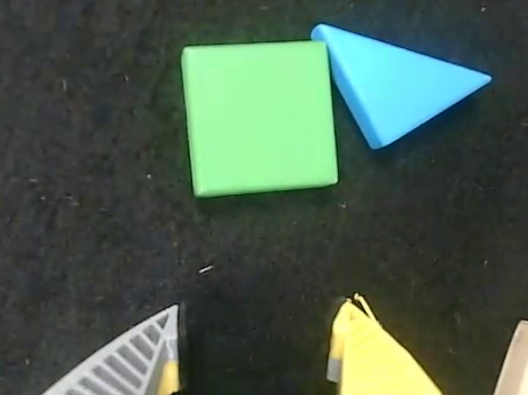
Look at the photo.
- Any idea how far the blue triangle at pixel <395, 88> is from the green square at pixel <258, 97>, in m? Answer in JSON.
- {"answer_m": 0.037}
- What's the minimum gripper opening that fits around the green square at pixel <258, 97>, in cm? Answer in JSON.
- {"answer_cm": 3.6}
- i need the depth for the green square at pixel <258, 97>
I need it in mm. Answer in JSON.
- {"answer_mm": 130}
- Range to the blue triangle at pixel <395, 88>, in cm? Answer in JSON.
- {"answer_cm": 13.5}
